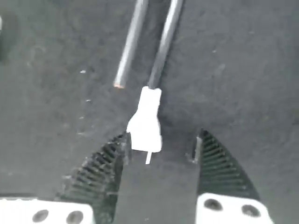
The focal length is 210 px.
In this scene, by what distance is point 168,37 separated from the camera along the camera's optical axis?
0.343ft

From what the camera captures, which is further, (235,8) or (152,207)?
(152,207)

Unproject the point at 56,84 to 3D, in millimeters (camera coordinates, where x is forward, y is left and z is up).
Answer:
(125, 53, 14)

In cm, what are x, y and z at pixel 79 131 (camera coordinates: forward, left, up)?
(14.2, 4.5, -1.5)

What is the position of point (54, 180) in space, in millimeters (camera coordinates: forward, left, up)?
(170, 73, -58)

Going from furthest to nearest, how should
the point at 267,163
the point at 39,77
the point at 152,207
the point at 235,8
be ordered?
1. the point at 152,207
2. the point at 267,163
3. the point at 39,77
4. the point at 235,8

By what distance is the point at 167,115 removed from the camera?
13.0cm

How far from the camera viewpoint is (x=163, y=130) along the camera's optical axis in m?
0.14

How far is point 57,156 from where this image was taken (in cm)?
15.6

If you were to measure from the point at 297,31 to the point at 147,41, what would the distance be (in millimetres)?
73

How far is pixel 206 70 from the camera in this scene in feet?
0.38

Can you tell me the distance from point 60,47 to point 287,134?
143mm

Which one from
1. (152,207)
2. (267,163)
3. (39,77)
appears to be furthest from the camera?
(152,207)

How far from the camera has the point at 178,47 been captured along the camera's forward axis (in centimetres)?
10.9

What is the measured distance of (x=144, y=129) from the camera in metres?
0.12

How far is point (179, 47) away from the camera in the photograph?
10.9 cm

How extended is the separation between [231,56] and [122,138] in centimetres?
7.2

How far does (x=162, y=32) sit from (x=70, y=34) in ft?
0.15

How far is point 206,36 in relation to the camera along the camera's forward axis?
0.346 feet

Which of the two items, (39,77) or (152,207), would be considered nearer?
(39,77)

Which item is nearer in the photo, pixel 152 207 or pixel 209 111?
pixel 209 111

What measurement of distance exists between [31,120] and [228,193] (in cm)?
12.4

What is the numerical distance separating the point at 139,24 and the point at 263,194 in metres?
0.15
